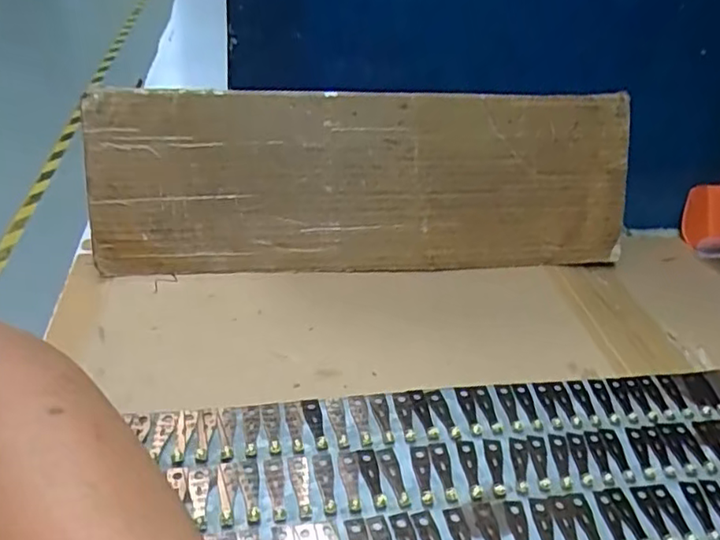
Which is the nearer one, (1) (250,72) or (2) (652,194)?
(1) (250,72)

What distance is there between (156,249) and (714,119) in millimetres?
503

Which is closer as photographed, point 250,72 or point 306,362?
point 306,362

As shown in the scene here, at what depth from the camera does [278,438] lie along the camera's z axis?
321mm

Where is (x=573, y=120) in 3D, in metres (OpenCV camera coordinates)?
(0.176, -0.124, 0.506)

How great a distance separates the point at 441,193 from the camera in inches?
19.41

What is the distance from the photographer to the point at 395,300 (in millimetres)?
474

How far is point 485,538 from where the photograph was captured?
287 mm

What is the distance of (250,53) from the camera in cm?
49.0

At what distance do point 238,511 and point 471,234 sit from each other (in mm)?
298

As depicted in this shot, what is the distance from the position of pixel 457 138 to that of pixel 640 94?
20.1 cm

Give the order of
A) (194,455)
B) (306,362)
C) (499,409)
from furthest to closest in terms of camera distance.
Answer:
(306,362), (499,409), (194,455)

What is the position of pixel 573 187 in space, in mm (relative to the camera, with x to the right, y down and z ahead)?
(180, -69, 516)

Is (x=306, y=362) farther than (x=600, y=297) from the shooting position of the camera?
No

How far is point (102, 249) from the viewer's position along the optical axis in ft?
1.493

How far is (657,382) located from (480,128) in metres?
0.230

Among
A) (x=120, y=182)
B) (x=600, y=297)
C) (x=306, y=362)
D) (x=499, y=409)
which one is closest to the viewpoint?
(x=499, y=409)

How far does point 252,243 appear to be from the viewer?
0.474 meters

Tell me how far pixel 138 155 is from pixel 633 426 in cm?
38.0

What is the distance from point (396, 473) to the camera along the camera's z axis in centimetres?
31.0

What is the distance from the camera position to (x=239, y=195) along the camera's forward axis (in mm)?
475

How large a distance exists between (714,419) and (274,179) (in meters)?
0.342

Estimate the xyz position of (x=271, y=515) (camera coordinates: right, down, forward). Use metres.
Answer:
(-0.041, 0.115, 0.286)
